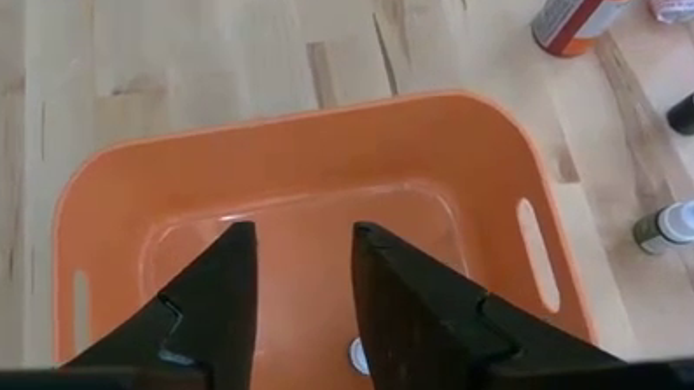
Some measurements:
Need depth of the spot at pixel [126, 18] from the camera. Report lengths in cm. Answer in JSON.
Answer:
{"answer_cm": 34.3}
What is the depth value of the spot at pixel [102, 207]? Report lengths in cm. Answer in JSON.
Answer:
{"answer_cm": 25.2}
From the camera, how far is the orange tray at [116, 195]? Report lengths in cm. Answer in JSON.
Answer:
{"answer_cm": 25.7}
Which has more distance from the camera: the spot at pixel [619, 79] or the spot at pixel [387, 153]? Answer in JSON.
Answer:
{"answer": "spot at pixel [619, 79]"}
